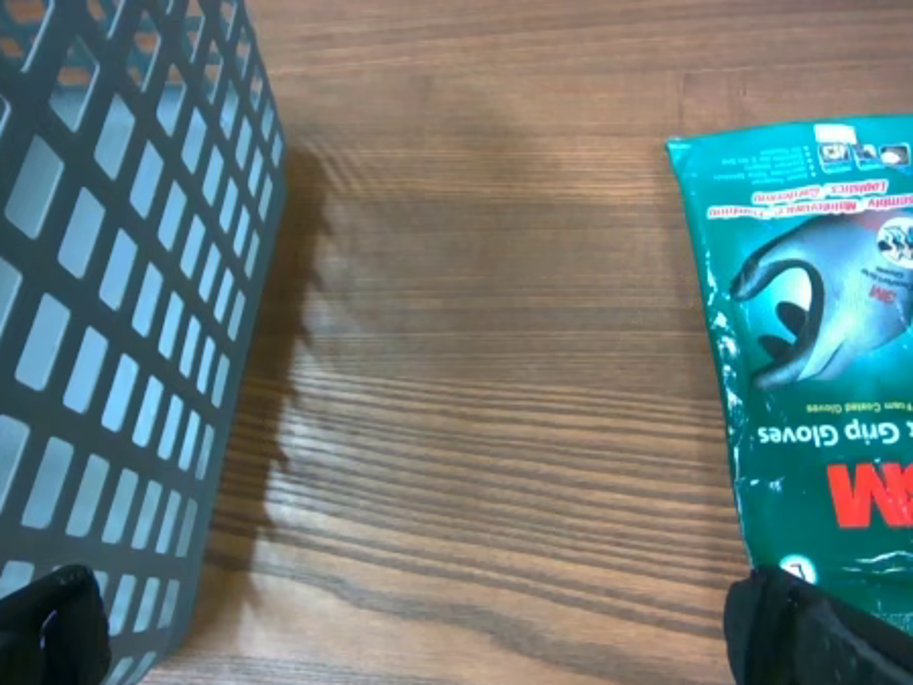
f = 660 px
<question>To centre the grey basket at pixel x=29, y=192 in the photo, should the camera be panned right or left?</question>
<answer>left</answer>
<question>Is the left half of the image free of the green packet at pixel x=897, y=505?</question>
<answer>yes</answer>
